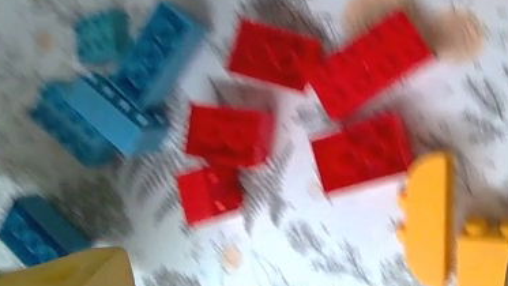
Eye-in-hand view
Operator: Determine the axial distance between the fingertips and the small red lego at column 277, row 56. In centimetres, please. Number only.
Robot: 20.6
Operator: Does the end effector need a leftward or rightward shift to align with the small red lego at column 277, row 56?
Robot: left
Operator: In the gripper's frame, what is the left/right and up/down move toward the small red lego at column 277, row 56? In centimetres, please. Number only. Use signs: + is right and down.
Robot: [-2.0, 5.1]
